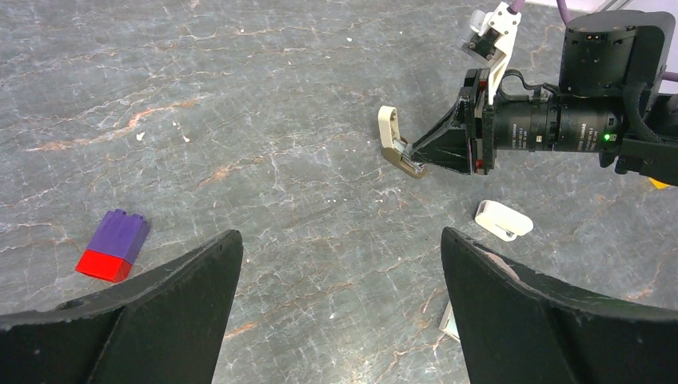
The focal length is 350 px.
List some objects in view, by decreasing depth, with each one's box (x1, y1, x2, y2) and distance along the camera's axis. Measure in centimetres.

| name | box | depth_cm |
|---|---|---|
| white plastic part | [475, 200, 533, 242] | 43.7 |
| white plastic part | [377, 106, 401, 148] | 40.5 |
| purple and red block | [75, 209, 150, 282] | 30.3 |
| white plastic part | [459, 2, 521, 105] | 28.0 |

